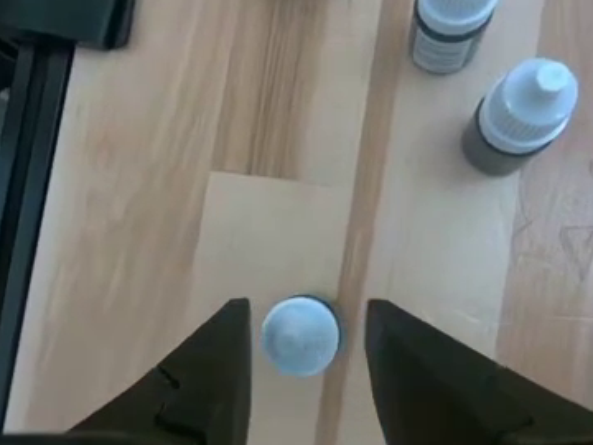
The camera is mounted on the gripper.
camera depth of the surface at column 498, row 89:
118 mm
the surface at column 364, row 228 camera depth:
154 mm
the surface at column 465, row 51 or the surface at column 200, row 370 in front:
the surface at column 200, row 370
